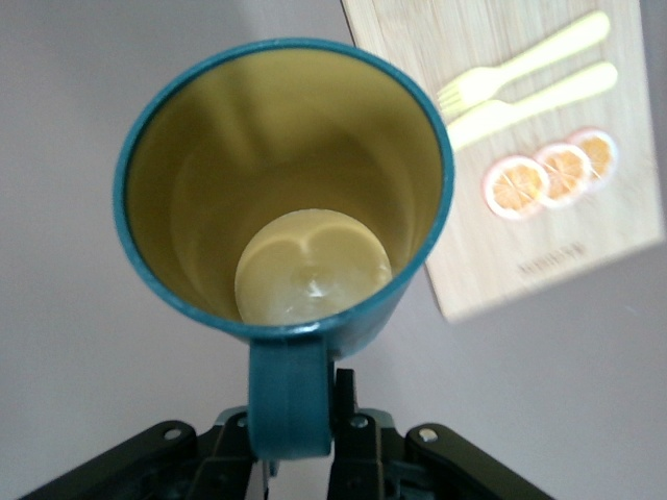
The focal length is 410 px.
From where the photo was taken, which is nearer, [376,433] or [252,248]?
[376,433]

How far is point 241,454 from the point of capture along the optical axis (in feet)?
0.318

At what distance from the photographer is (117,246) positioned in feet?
1.223

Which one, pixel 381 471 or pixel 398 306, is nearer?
pixel 381 471

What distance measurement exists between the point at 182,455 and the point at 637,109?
45.1 centimetres

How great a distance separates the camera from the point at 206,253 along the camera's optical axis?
0.151 m

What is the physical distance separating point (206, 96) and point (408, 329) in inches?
14.07

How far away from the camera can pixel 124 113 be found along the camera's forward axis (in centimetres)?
34.0

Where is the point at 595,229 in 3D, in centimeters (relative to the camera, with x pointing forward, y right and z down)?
(40.0, 25.8, -2.5)

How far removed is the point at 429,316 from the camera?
0.426m

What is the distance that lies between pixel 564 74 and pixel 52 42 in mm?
425

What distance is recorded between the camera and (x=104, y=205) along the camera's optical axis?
36.0cm

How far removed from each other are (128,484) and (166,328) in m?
0.332

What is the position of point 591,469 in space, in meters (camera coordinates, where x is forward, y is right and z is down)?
(0.508, 0.323, 0.273)

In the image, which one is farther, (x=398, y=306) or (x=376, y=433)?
(x=398, y=306)

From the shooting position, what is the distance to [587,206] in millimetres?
390

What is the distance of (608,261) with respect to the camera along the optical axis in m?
0.418
